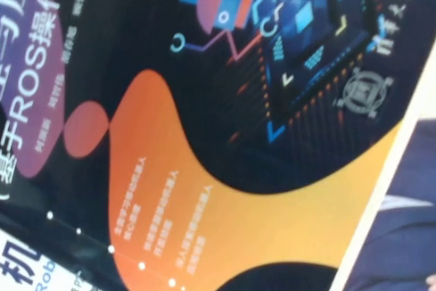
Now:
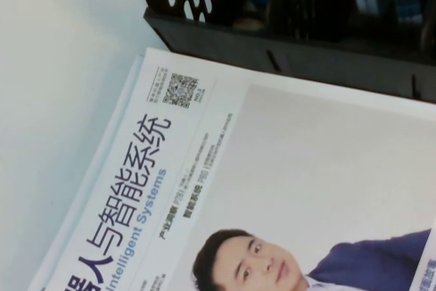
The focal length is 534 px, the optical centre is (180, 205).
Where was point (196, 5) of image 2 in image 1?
out of view
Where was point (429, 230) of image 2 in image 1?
out of view
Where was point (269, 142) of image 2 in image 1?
out of view
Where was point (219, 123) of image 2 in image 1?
out of view
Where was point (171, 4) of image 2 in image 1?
out of view
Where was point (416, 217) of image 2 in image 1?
out of view
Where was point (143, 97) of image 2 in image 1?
out of view
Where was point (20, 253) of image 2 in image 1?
out of view
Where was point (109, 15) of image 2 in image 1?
out of view
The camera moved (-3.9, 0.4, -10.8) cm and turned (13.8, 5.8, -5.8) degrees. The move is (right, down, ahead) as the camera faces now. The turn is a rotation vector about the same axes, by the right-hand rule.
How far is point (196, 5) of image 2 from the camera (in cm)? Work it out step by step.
Match in image 1: out of view, so can't triangulate
Estimated depth ~ 37.5 cm
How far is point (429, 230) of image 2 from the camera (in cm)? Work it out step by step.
Match in image 1: out of view, so can't triangulate
Estimated depth ~ 28.6 cm
